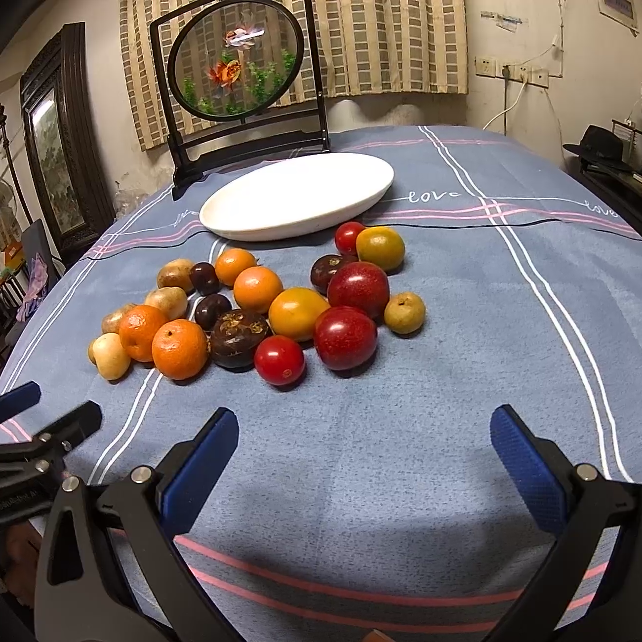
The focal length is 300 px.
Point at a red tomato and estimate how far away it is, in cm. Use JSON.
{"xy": [280, 362], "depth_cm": 16.7}
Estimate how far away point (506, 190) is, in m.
0.347
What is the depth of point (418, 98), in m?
0.956
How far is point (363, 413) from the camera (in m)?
0.162
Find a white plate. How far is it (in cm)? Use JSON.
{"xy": [304, 194], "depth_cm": 38.6}
